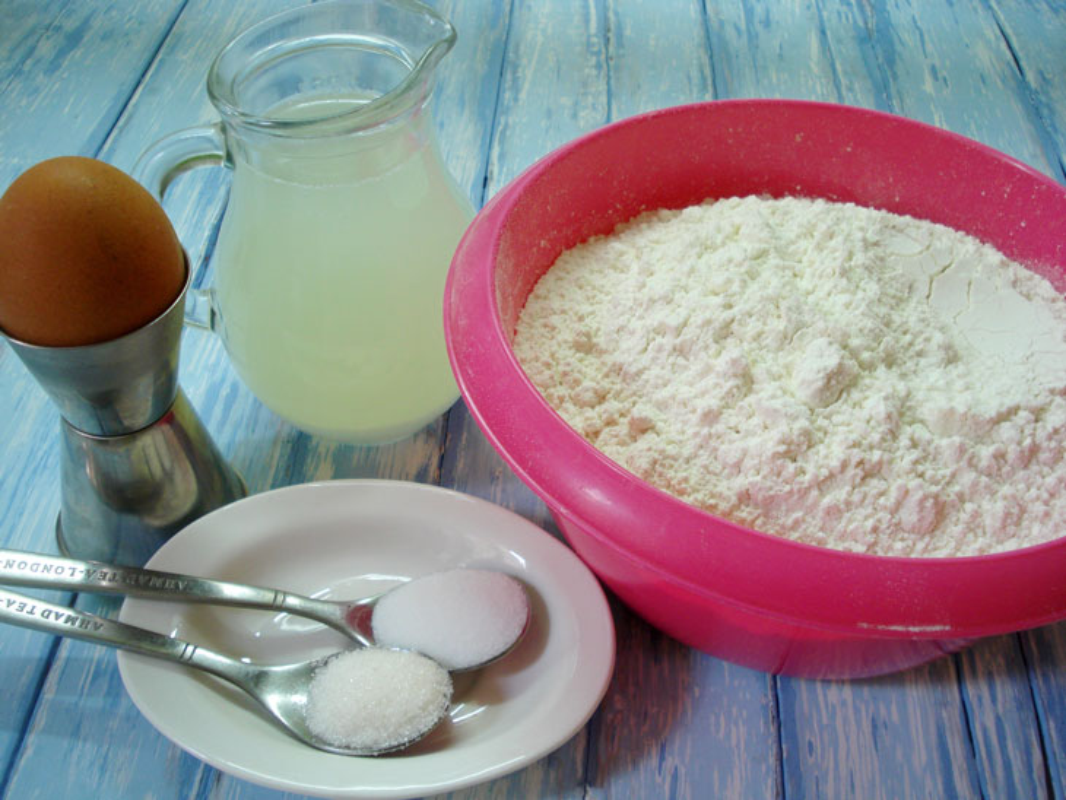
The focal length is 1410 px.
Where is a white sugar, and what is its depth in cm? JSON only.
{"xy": [454, 616], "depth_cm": 37.8}
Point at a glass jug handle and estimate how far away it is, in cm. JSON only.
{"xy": [162, 177], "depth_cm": 39.6}
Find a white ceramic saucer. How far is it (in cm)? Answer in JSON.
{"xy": [368, 564], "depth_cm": 40.8}
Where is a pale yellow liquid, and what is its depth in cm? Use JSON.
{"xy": [343, 285], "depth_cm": 39.6}
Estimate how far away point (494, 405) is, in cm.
36.3
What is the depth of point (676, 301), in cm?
40.6
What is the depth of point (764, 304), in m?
0.40
